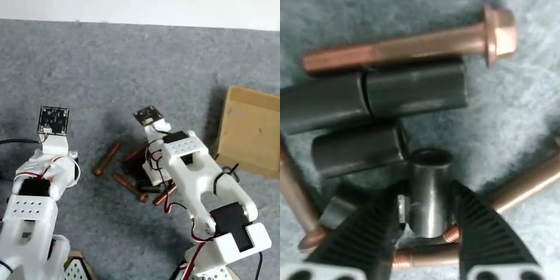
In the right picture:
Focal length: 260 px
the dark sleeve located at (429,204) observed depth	101mm
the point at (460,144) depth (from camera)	108mm
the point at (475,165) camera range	111mm
